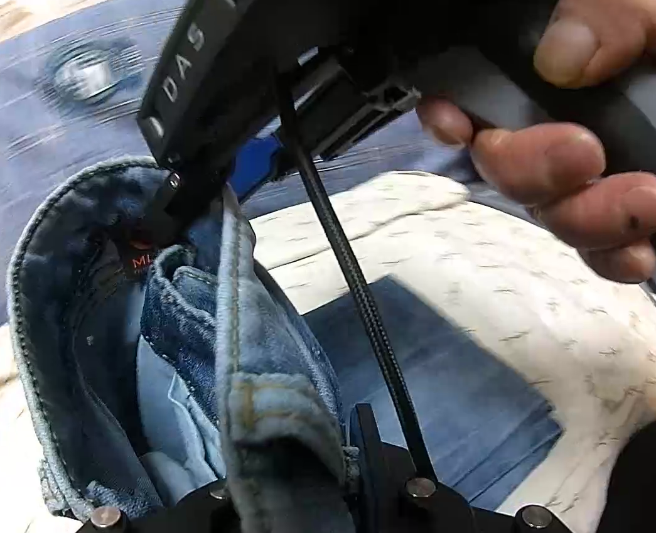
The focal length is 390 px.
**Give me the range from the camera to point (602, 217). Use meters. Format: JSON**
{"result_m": 0.068}

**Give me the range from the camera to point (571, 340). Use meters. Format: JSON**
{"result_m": 0.284}

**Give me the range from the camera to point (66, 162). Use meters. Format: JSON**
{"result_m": 0.431}

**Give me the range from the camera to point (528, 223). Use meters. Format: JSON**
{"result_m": 0.461}

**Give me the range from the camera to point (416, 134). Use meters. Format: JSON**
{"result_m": 0.666}

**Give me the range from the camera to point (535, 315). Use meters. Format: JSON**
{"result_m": 0.314}

